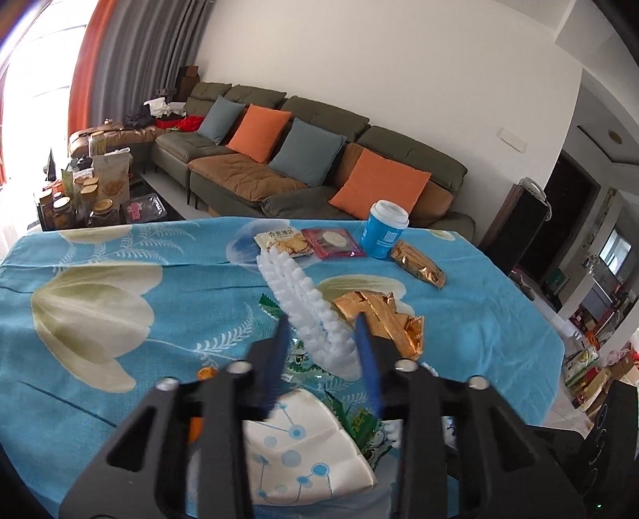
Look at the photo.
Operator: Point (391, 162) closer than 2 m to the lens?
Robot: yes
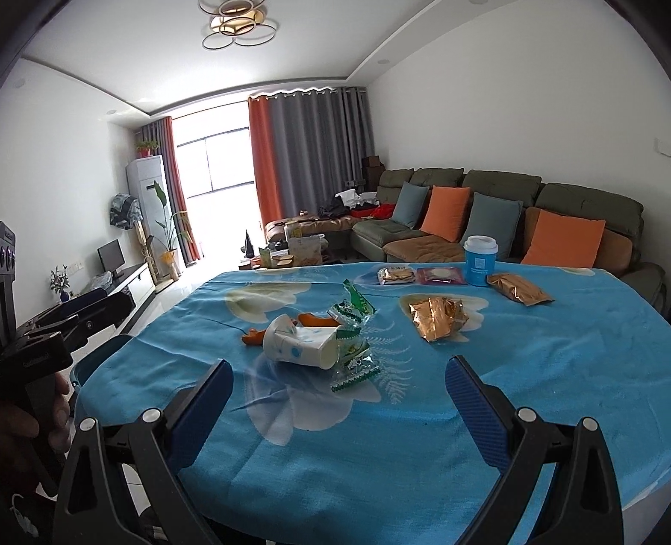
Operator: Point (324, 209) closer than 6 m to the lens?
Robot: yes
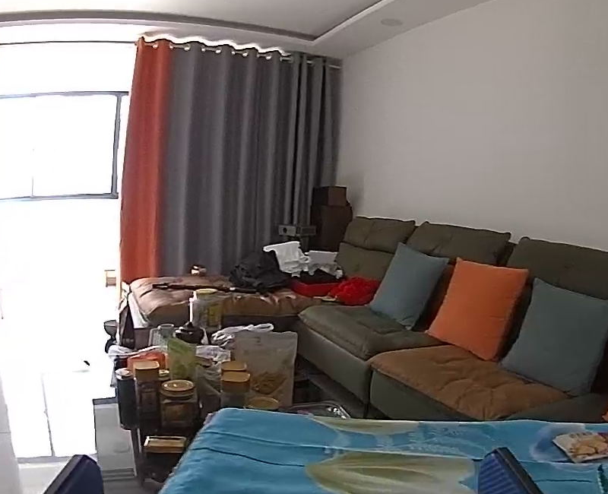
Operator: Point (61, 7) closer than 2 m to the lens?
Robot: no
